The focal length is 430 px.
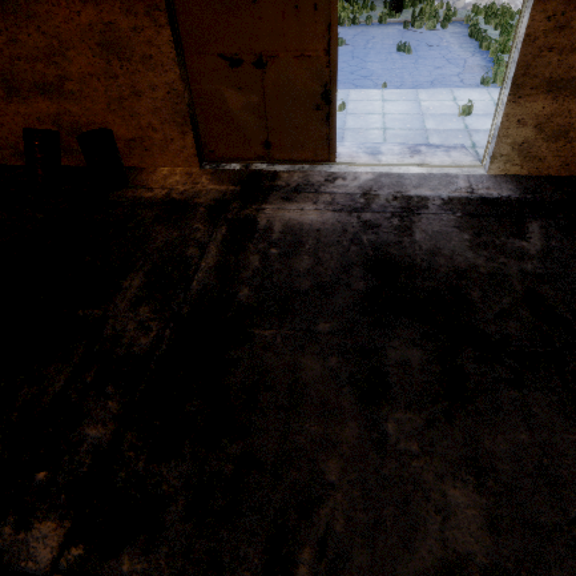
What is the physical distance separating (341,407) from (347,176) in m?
4.92

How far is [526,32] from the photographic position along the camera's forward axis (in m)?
6.14

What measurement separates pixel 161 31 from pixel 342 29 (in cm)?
1432

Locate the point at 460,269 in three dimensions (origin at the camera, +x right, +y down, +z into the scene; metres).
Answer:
(2.43, -0.29, 5.94)

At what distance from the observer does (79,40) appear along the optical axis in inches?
284

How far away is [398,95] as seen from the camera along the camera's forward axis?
12108mm

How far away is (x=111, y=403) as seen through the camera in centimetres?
473

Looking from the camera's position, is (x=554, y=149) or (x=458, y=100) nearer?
(x=554, y=149)

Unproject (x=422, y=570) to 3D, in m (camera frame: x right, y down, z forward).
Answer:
(1.06, 2.20, 3.46)

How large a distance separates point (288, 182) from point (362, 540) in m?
5.99

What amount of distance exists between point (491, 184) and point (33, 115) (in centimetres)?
888

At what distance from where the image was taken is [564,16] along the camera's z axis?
594cm

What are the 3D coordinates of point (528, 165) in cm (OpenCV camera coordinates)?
(437, -225, 754)

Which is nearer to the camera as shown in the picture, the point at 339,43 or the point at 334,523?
the point at 334,523

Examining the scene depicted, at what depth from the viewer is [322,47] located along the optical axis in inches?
274

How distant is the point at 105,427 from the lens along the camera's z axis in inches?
178

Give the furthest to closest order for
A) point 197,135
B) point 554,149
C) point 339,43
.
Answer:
1. point 339,43
2. point 197,135
3. point 554,149

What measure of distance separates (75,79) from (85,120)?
78 cm

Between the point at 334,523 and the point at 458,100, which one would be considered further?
the point at 458,100

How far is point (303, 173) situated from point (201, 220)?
7.55 feet

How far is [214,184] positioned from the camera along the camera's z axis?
26.5 ft

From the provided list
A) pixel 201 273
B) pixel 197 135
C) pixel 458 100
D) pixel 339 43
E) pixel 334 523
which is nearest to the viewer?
pixel 334 523

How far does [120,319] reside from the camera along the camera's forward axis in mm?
5629
